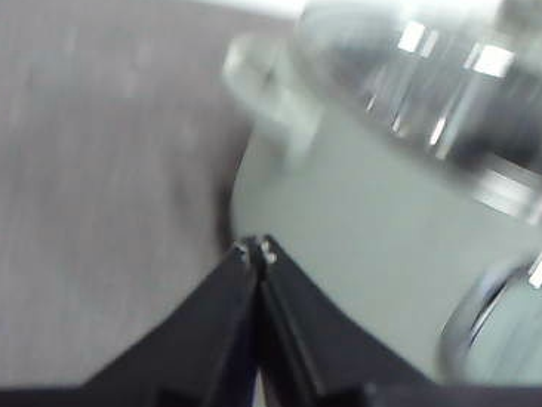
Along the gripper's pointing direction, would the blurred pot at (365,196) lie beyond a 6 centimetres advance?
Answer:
Yep.
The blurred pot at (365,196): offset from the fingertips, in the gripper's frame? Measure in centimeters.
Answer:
4.7 centimetres to the right; 6.1 centimetres down; 14.8 centimetres forward.
